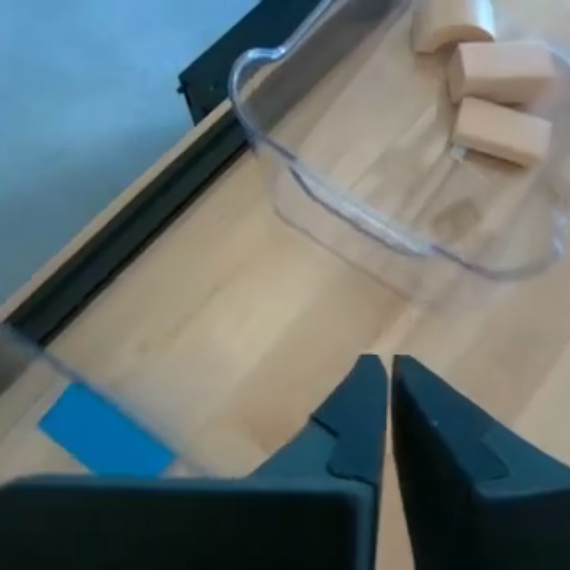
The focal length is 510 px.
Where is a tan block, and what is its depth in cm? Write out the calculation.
Position in the image: (505, 133)
Edges: (456, 118), (548, 147)
Apparent size = √((548 - 456)² + (147 - 118)²) = 96 px
Physical size ≈ 6.9 cm
Depth = focal length × physical size / apparent size = 510 × 6.9 / 96 = 36.7 cm
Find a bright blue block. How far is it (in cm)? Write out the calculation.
Position in the image: (84, 421)
Edges: (86, 465), (126, 416)
Apparent size = √((126 - 86)² + (465 - 416)²) = 63 px
Physical size ≈ 3.1 cm
Depth = focal length × physical size / apparent size = 510 × 3.1 / 63 = 25.1 cm
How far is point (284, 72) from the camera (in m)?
0.367
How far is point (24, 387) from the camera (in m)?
0.300
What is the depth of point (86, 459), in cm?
26.2
